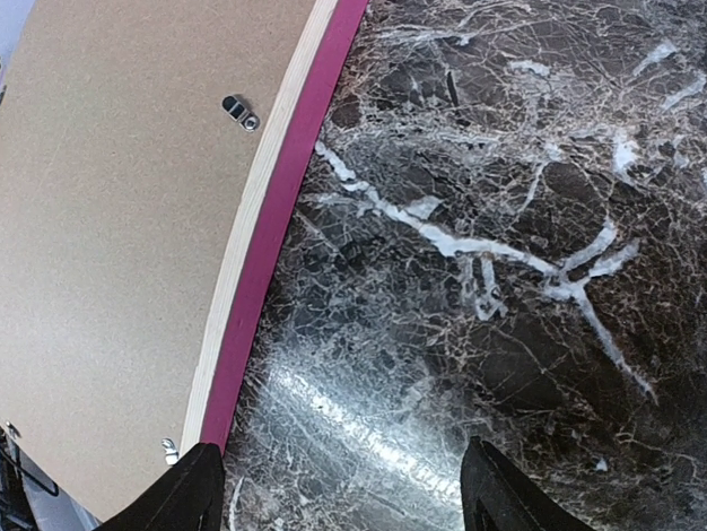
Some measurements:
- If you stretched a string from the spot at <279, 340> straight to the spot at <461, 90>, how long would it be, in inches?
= 5.1
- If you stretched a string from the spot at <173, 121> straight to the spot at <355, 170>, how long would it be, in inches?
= 4.1
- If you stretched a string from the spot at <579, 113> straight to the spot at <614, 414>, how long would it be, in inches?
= 3.8
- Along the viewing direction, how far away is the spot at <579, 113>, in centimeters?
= 10.9
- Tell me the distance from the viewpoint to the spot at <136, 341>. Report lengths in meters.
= 0.188
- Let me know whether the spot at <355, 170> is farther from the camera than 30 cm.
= No
